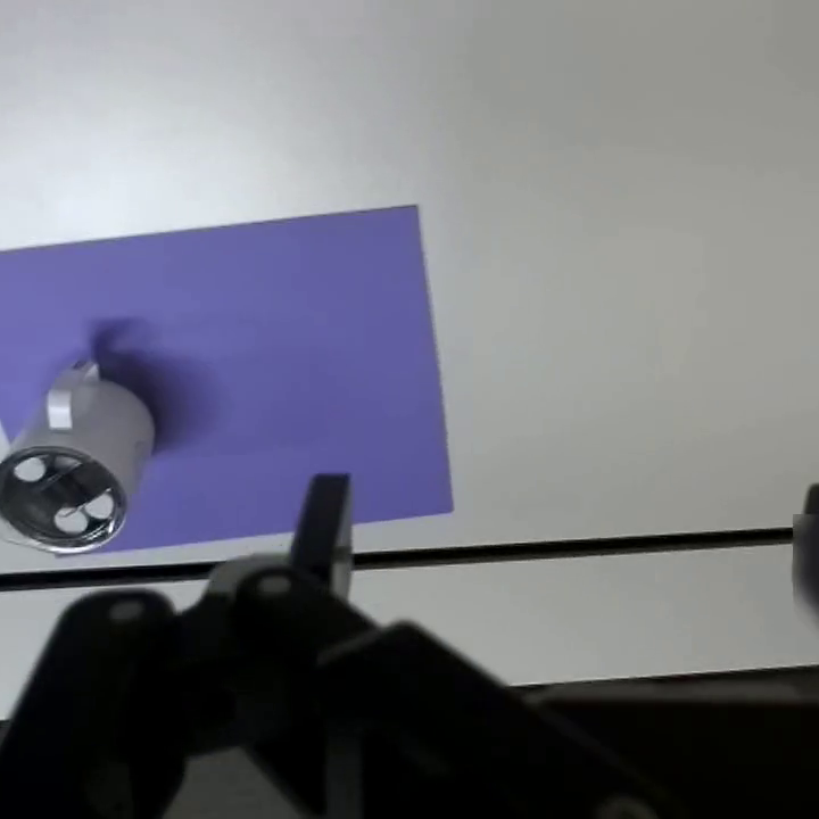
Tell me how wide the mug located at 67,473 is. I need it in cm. I'd say 7.9 cm.
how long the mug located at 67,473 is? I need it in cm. It measures roughly 12.2 cm.
